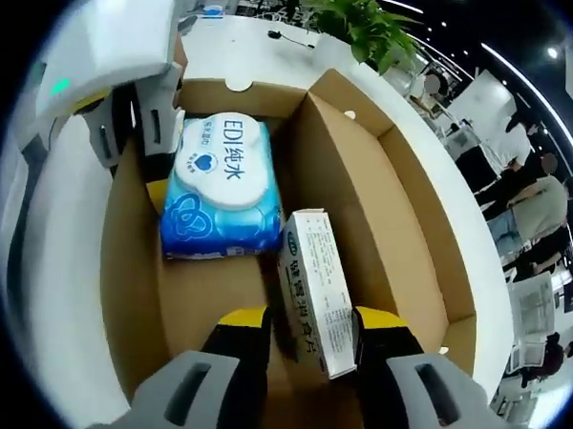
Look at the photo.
* **the shoe box @ (367, 177) / the wipes pack @ (218, 192) distance:** 119 mm.
* **the wipes pack @ (218, 192) depth value:** 135 mm.
* **distance from the point at (374, 84) to the point at (464, 271):** 841 mm.
* **straight-line distance the point at (363, 129) to the point at (162, 299):** 306 mm.
* **the point at (296, 190) vs the point at (282, 376) farther:** The point at (296, 190).
* **the shoe box @ (367, 177)-the point at (315, 335) closer to camera:** The point at (315, 335).
* **far object the point at (464, 271) vs the point at (363, 129):** The point at (363, 129).
